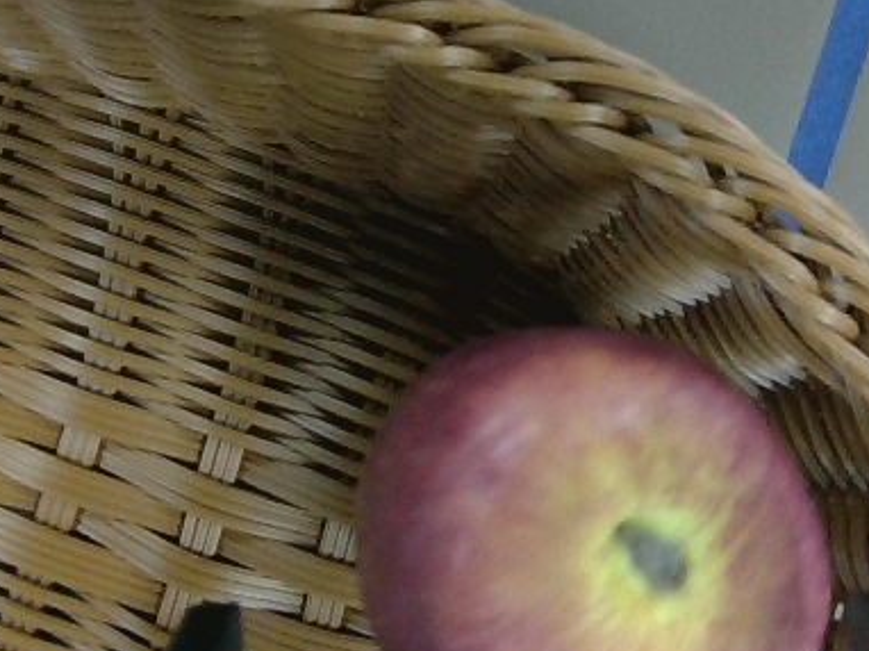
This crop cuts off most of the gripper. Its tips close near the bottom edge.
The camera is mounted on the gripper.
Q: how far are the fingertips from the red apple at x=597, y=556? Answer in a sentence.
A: The gap between the jaw tips and the red apple at x=597, y=556 is about 0.015m.
